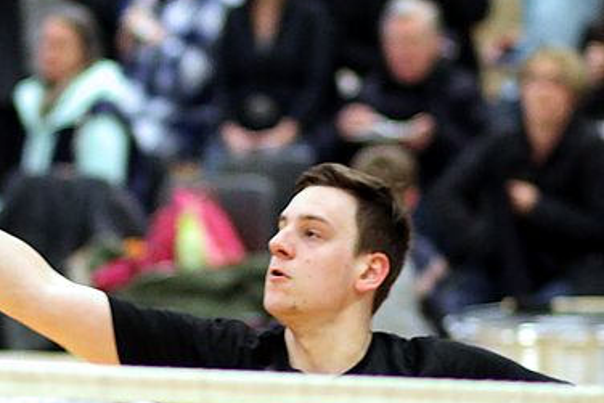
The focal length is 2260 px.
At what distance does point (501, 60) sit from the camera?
44.4 ft

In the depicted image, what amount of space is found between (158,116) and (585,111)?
103 inches

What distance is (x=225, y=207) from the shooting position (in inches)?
443

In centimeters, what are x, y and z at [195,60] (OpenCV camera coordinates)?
(-60, -79, 1257)

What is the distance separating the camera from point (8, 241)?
5.06 m

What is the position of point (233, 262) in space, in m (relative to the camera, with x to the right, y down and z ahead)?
(-0.33, 0.29, 10.81)

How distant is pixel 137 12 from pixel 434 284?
307 centimetres

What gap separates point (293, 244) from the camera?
5045 millimetres

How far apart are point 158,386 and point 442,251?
20.8 feet

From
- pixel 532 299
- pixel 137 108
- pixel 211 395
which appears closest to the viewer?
pixel 211 395

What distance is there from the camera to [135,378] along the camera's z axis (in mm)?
4704

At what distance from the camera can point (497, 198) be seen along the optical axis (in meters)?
10.7

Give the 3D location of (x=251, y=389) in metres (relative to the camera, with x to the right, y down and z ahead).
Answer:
(-0.10, 0.39, 4.62)

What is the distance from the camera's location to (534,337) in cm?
964

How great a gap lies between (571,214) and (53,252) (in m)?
2.59

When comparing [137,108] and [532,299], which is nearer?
[532,299]

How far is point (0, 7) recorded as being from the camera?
13306 millimetres

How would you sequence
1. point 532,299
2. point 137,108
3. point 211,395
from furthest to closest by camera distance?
point 137,108
point 532,299
point 211,395

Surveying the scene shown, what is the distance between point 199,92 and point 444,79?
156cm

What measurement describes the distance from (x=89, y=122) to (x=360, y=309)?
6883mm

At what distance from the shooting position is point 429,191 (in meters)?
11.1

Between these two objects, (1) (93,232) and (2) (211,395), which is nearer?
(2) (211,395)

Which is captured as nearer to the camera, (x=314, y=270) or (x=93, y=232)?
(x=314, y=270)
